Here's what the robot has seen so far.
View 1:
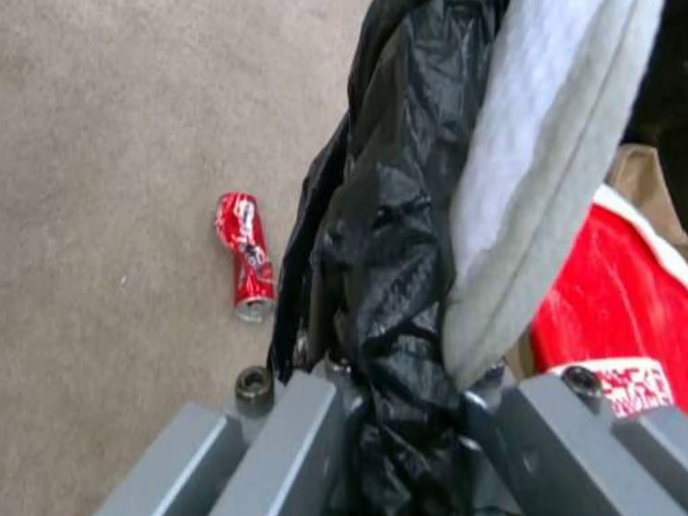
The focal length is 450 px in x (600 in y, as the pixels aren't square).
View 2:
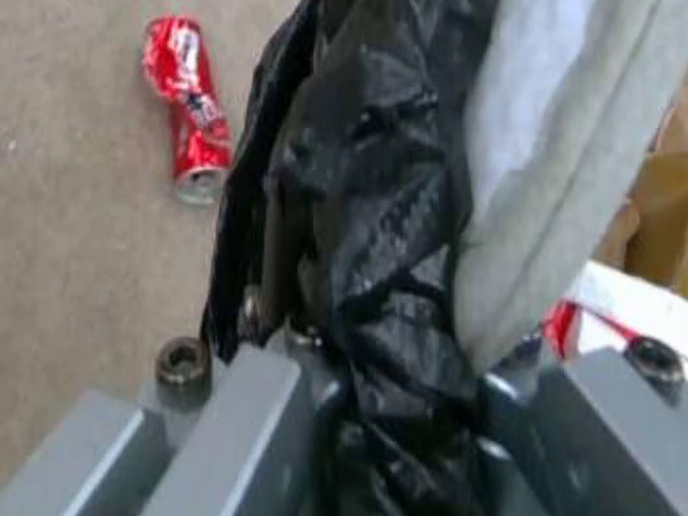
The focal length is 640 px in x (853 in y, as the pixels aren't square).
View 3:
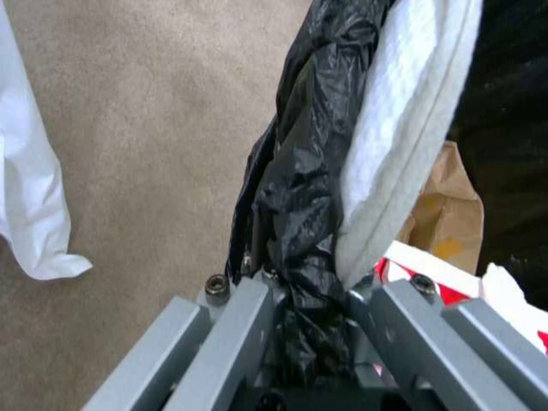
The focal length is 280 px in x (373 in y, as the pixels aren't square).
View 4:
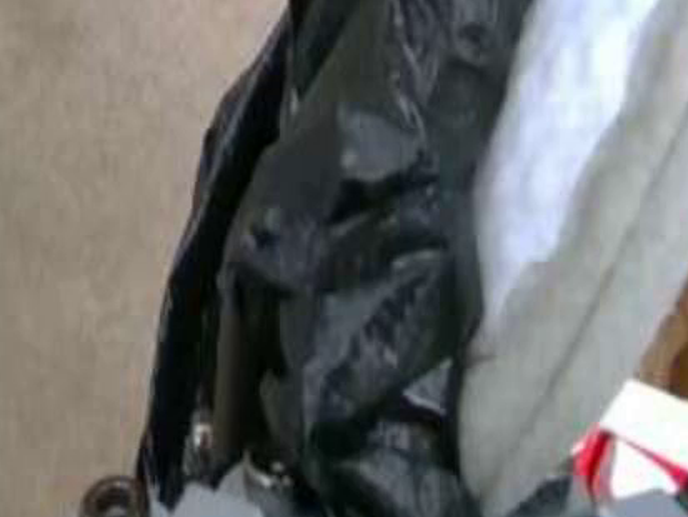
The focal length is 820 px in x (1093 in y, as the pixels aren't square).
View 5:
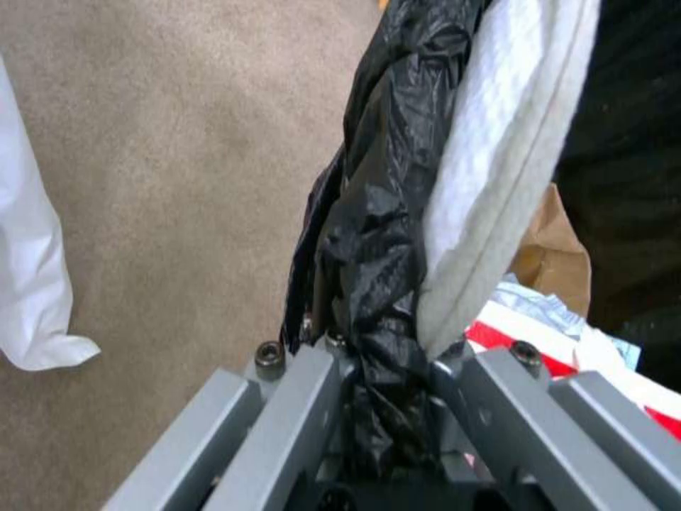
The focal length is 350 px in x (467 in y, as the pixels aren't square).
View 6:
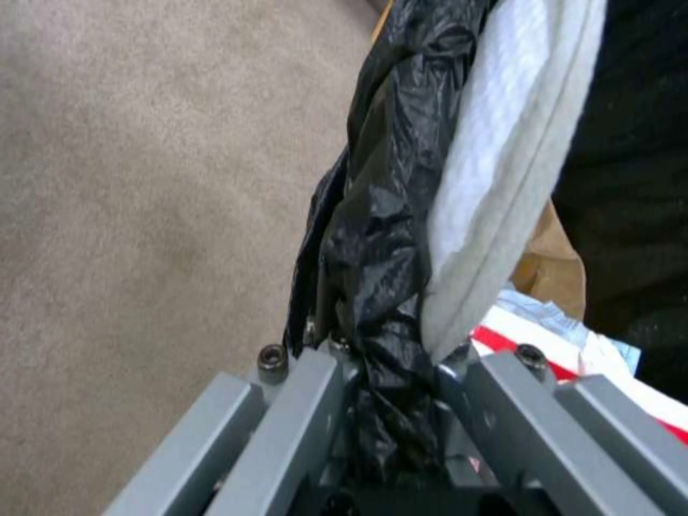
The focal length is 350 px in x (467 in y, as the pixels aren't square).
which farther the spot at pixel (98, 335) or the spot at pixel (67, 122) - the spot at pixel (67, 122)
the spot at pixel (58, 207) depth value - 0.49 meters
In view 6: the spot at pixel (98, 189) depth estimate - 0.53 meters
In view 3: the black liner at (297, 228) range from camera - 0.10 meters
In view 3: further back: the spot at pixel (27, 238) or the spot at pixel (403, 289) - the spot at pixel (27, 238)
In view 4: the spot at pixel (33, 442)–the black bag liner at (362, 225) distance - 0.52 meters
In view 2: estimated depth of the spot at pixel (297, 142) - 0.10 meters
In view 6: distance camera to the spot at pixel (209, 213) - 0.61 meters
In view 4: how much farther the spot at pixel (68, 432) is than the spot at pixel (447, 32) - 0.47 meters
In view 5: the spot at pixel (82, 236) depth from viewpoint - 0.50 meters
